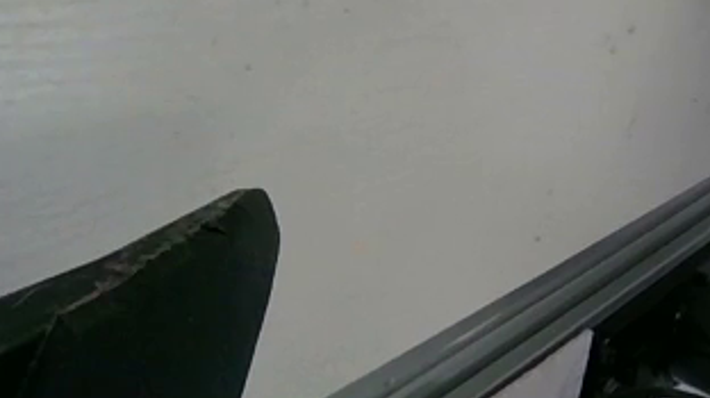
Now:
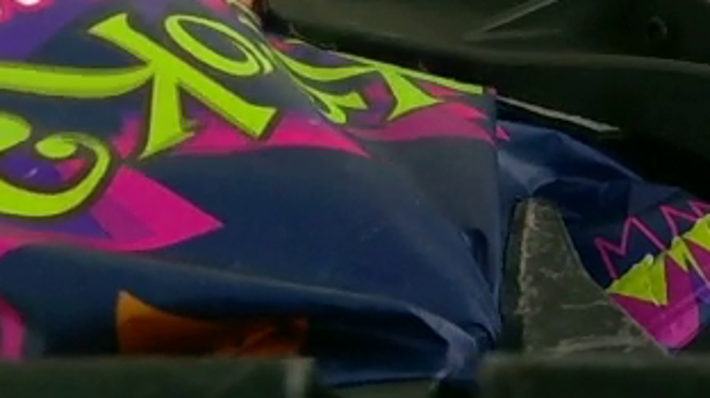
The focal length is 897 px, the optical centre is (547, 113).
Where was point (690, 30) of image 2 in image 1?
moved
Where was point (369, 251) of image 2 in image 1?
on the gripper
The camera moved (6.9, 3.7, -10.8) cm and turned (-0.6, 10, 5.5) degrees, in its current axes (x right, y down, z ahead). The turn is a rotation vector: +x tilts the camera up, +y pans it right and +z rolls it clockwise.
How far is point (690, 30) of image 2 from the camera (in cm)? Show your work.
Same point in image 1: it moved, so can't triangulate
Depth by eye ≈ 18.5 cm
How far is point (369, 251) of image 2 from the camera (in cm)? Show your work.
Same point in image 1: it moves with the camera, so can't triangulate
Depth by eye ≈ 11.1 cm
